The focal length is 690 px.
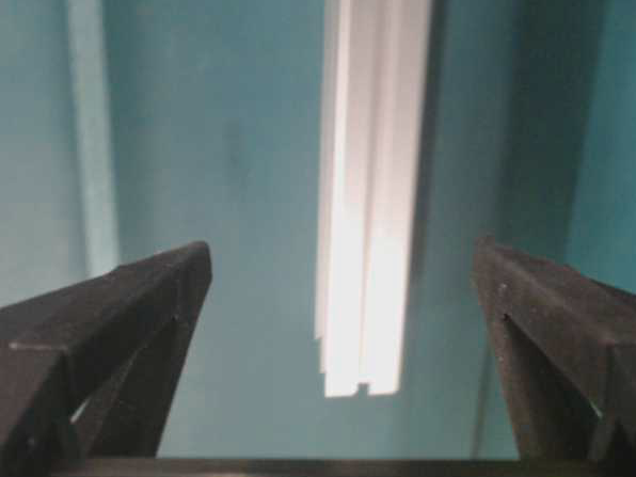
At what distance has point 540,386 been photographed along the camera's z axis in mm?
124

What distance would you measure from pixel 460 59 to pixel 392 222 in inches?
3.21

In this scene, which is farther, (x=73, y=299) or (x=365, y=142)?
(x=365, y=142)

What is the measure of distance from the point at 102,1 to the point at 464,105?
15.3 centimetres

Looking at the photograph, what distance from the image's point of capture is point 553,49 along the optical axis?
29.4 centimetres

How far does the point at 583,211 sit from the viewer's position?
1.049ft

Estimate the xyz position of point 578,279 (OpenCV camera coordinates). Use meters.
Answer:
(0.043, 0.007, 0.115)

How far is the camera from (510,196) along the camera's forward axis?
0.32 metres

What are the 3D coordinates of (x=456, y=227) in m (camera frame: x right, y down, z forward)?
(0.064, -0.005, 0.320)

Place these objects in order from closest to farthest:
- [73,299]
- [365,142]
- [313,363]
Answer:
1. [73,299]
2. [365,142]
3. [313,363]

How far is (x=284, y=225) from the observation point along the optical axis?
31.1 centimetres

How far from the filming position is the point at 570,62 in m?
0.30

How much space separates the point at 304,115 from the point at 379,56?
0.200ft

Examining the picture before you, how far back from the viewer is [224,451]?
1.157ft

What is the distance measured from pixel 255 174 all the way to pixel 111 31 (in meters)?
0.08

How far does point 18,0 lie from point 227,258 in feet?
0.44

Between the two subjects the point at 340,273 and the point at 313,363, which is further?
the point at 313,363

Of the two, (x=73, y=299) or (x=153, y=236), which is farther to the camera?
(x=153, y=236)

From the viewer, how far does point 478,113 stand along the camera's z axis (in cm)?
30.2

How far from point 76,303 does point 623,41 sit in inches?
10.71

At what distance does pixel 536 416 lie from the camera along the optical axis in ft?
0.40

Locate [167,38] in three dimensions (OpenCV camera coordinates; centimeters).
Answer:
(-6.0, -7.9, 27.7)

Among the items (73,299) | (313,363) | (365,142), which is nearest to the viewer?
(73,299)
